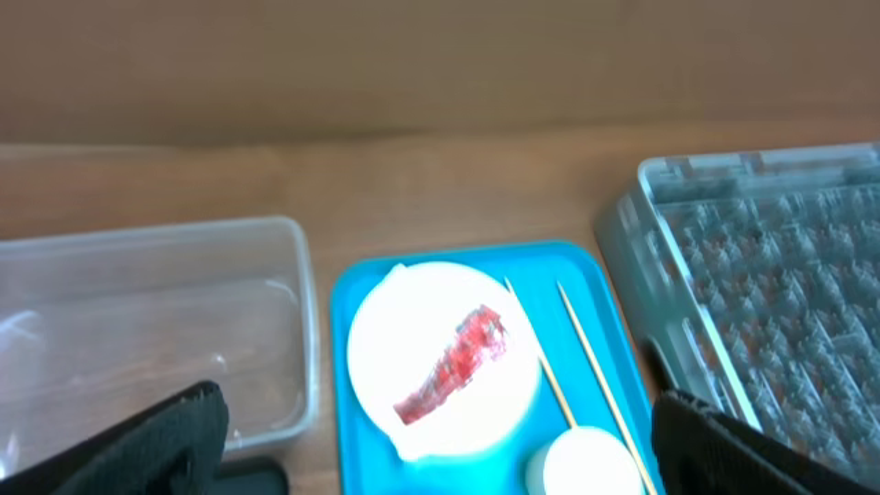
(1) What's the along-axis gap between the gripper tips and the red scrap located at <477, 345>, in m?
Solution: approx. 0.273 m
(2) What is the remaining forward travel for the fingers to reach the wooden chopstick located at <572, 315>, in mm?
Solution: approx. 342 mm
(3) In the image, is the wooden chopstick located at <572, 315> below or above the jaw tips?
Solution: above
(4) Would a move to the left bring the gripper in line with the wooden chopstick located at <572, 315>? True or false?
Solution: false
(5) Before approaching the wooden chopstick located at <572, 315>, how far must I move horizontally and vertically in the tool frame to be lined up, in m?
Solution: right: 0.145 m, down: 0.212 m
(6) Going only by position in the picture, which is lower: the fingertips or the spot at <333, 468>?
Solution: the spot at <333, 468>
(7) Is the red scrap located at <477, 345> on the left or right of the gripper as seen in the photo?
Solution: right
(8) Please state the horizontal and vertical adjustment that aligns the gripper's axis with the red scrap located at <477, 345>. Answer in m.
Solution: right: 0.035 m, down: 0.199 m
